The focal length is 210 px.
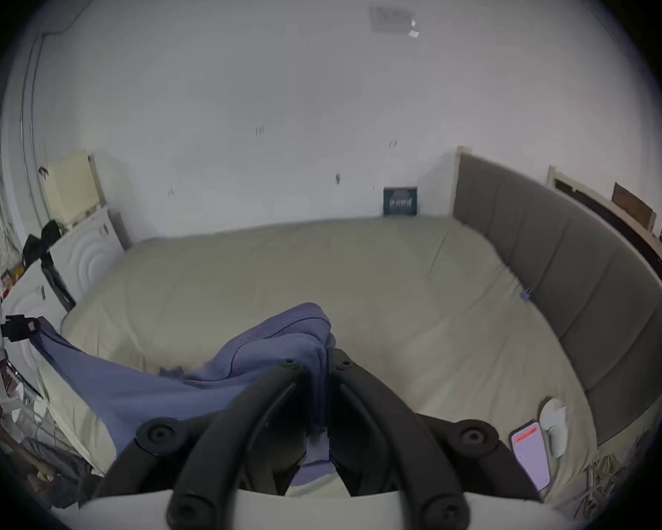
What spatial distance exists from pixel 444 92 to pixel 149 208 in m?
1.809

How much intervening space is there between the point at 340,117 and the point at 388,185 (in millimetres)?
391

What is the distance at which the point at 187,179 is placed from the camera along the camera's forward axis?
93.3 centimetres

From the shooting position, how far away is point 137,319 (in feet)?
1.655

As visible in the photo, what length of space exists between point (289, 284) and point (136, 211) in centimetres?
134.6

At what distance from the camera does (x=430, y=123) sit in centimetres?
77.5

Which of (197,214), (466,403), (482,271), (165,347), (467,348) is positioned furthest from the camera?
(197,214)

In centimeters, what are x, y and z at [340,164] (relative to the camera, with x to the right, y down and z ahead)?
(4.8, -46.3, 91.5)

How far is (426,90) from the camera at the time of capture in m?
0.681

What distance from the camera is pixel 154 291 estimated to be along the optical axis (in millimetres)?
626

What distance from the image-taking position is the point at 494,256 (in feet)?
1.877

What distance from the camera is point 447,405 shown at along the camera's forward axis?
29.7cm

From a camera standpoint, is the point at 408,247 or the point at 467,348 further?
the point at 408,247

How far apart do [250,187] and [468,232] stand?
101.5cm

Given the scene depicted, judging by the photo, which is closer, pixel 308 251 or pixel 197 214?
pixel 308 251

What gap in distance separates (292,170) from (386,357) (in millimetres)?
876

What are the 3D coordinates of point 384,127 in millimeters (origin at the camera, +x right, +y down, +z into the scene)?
(245, -611, 807)

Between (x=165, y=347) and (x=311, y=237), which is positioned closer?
(x=165, y=347)

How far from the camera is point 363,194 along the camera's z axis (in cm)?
99.5

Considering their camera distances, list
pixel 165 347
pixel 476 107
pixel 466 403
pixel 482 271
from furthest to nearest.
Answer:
pixel 476 107 → pixel 482 271 → pixel 165 347 → pixel 466 403

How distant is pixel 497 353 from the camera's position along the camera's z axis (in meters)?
0.343

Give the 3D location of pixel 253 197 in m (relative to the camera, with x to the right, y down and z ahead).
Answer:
(-0.394, -0.341, 1.003)

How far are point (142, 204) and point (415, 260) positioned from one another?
160.9 centimetres
